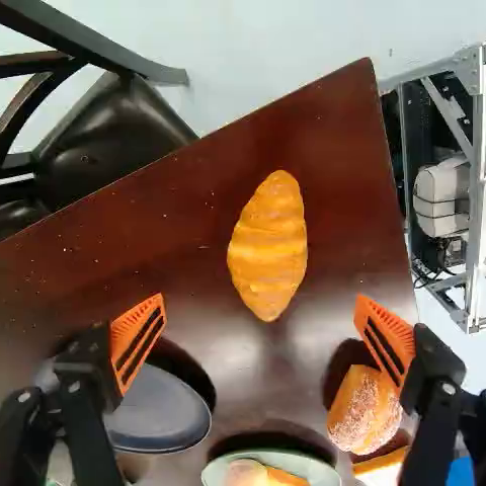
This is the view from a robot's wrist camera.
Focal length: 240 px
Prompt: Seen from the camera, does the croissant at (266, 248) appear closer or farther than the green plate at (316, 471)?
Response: closer

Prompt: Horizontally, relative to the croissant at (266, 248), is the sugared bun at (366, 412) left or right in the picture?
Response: right

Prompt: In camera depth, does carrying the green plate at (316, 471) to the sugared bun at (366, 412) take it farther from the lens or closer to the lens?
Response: closer

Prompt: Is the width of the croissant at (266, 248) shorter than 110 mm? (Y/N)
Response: Y.

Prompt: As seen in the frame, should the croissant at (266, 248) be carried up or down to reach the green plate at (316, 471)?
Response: down

